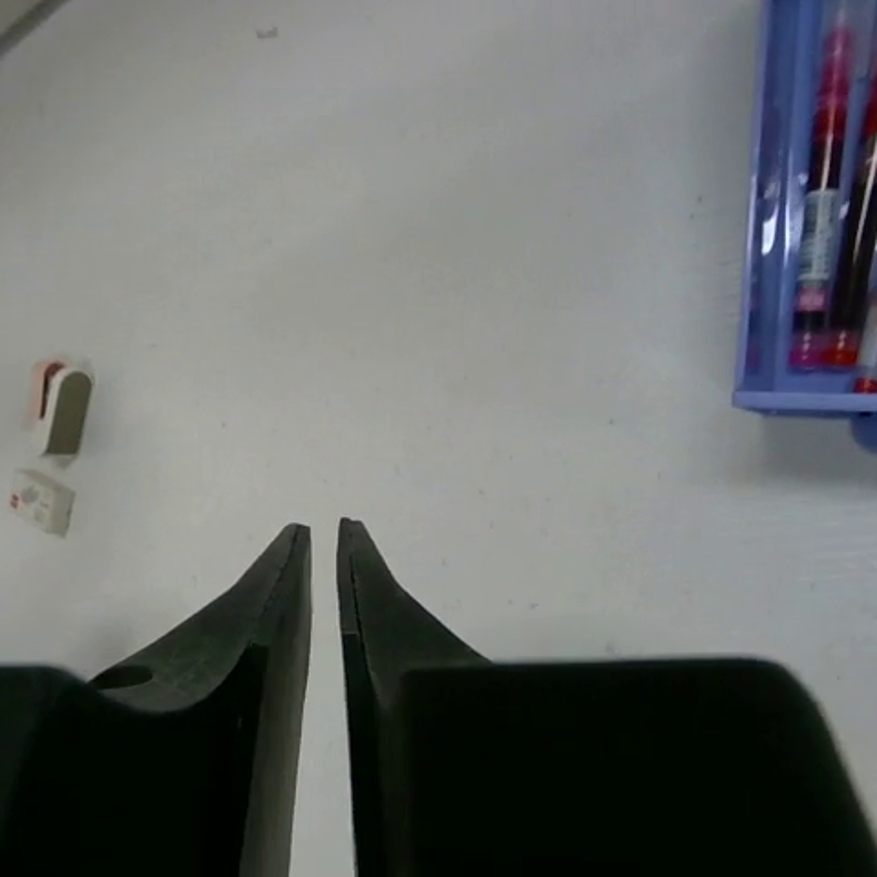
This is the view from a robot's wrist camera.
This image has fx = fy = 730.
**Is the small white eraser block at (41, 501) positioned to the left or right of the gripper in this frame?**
left

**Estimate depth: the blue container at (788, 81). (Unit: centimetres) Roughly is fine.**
25

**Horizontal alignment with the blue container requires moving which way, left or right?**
right

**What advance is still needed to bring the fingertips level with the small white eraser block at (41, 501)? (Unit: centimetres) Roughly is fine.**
21

